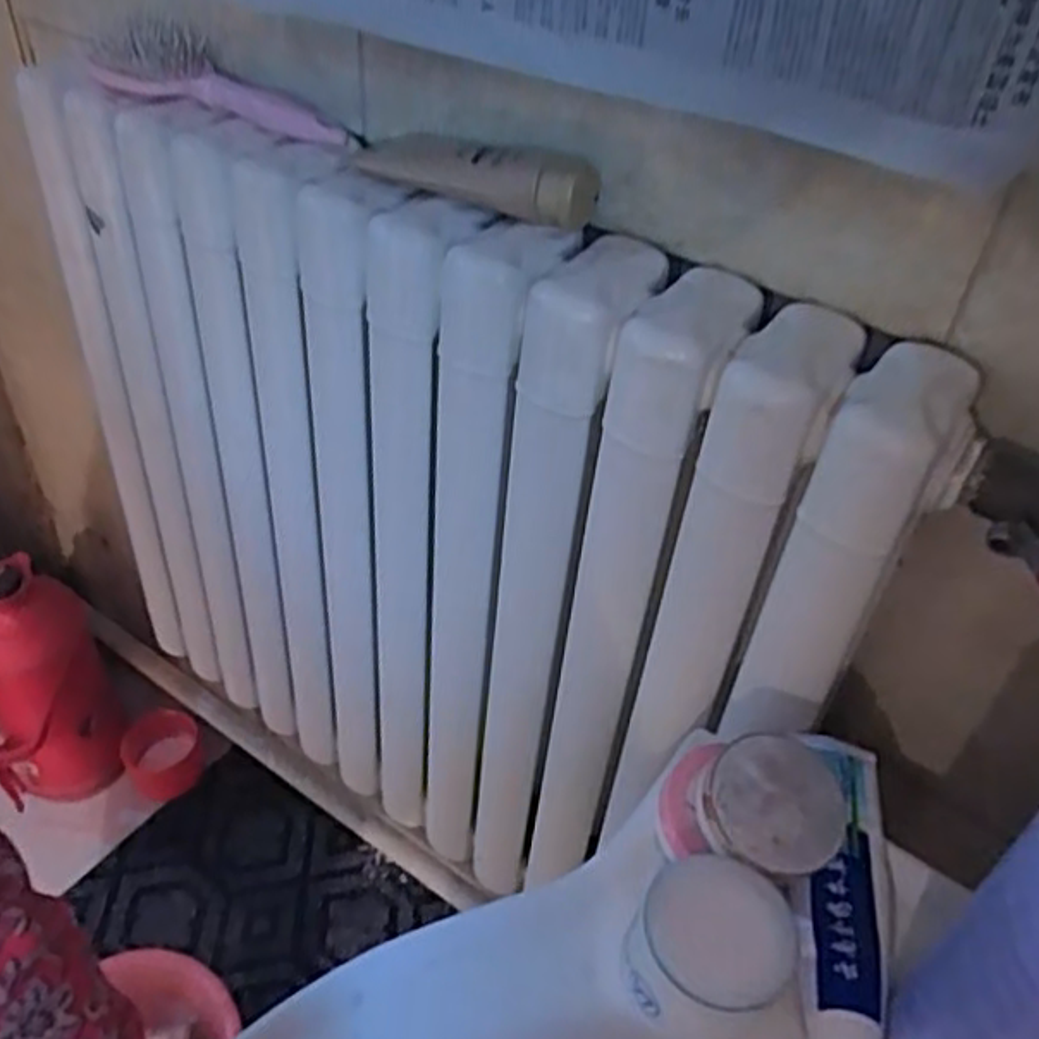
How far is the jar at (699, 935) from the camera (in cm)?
49.4
